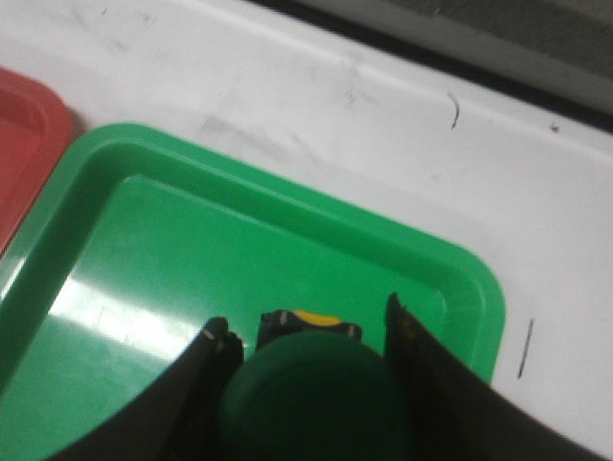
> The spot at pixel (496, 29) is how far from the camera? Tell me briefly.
28.7 cm, roughly.
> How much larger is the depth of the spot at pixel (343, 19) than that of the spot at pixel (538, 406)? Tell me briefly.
Looks like 5.5 cm.
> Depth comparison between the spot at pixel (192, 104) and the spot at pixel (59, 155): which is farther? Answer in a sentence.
I'd go with the spot at pixel (192, 104).
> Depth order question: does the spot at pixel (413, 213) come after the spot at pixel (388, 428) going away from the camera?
yes
